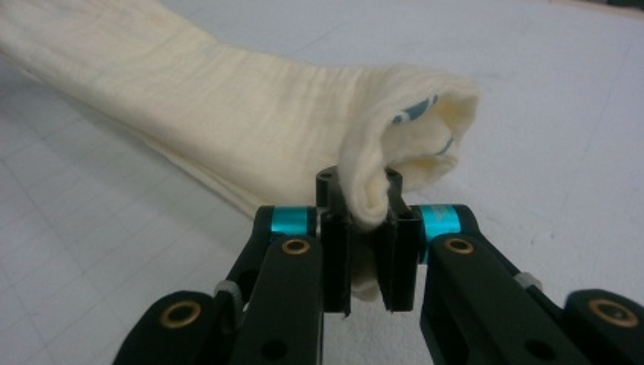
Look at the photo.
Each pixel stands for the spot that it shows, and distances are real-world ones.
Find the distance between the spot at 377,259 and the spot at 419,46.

Approximately 0.228m

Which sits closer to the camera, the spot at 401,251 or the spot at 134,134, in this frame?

The spot at 401,251

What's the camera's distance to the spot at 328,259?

Approximately 0.078m

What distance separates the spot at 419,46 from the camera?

Approximately 0.265m

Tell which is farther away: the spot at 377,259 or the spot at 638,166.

The spot at 638,166

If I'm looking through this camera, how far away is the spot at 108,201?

Approximately 0.175m

